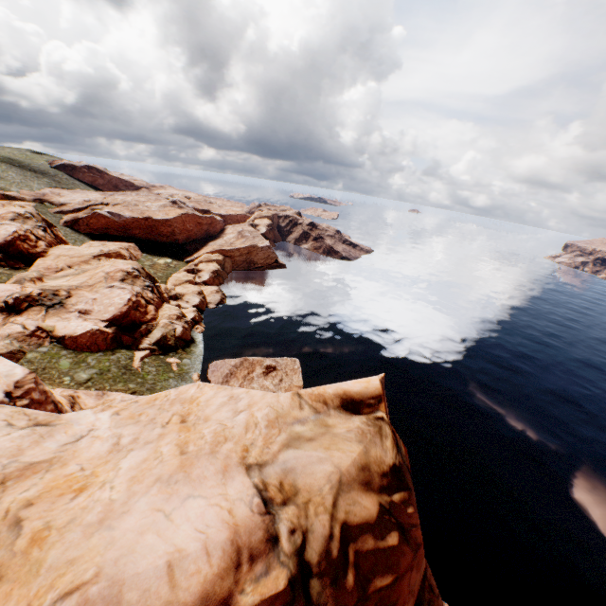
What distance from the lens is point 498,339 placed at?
219 ft

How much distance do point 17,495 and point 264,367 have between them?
119ft

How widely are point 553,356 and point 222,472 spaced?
253 ft

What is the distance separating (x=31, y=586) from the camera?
5691 mm

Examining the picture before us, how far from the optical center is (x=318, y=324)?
60.9 metres

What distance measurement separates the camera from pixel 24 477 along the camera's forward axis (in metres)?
7.64

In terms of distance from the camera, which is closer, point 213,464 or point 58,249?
point 213,464

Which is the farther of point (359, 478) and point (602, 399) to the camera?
point (602, 399)

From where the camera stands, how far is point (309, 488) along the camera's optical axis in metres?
9.52

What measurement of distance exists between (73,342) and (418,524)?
4129 centimetres

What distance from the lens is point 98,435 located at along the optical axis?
9.87m

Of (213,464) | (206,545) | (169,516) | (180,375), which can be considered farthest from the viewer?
(180,375)

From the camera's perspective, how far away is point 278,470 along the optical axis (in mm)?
9797

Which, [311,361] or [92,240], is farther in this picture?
[92,240]

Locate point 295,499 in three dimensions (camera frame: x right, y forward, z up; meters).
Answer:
(-0.21, 9.09, -5.90)

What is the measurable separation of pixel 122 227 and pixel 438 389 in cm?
7690

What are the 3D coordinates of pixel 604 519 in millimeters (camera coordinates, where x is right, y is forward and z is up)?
(31197, 31344, -22381)

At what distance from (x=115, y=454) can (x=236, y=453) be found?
144 inches

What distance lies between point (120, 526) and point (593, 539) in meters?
42.8

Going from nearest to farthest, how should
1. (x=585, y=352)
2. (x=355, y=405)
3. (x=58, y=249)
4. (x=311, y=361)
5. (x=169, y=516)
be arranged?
(x=169, y=516), (x=355, y=405), (x=311, y=361), (x=58, y=249), (x=585, y=352)

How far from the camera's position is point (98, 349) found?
125 ft

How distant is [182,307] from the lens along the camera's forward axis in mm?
54969

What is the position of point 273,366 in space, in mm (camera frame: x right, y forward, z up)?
(-4276, 43438, -9163)
